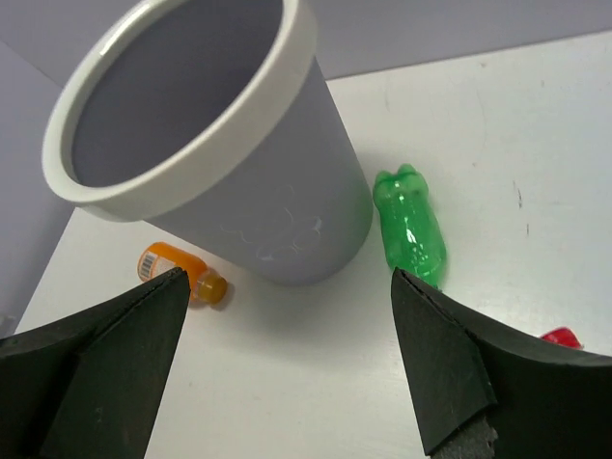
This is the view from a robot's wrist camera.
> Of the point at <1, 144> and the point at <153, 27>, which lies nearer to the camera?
point at <153, 27>
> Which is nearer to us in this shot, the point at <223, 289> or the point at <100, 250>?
point at <223, 289>
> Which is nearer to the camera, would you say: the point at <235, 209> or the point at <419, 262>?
point at <235, 209>
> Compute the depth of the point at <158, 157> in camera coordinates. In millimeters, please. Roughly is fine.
414
